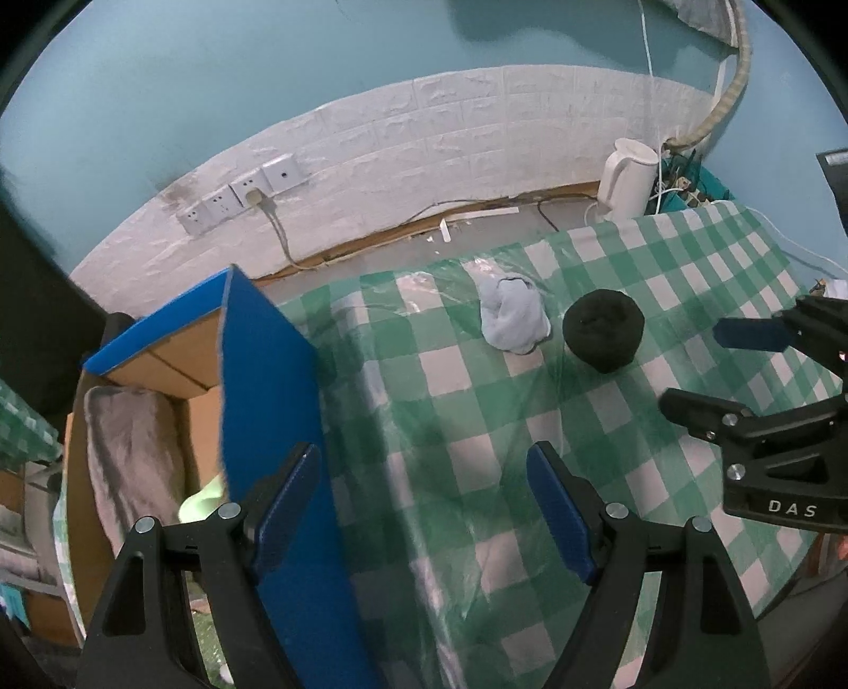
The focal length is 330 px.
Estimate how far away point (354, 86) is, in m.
0.461
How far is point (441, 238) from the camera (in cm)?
80.4
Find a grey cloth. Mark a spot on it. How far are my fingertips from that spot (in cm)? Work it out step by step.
Where the fingertips would meet: pixel (421, 441), depth ≈ 13.1 cm
Grey cloth: pixel (513, 317), depth ≈ 20.1 cm
Forward = object depth - fingertip depth = 20.1 - 13.1 = 7.0 cm
Right of the fingertips ≈ 5.9 cm
Down from the fingertips ≈ -6.0 cm
Distance = √(forward² + right² + down²) = √(7.0² + 5.9² + (-6.0)²) = 10.9 cm
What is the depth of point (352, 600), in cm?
15.8
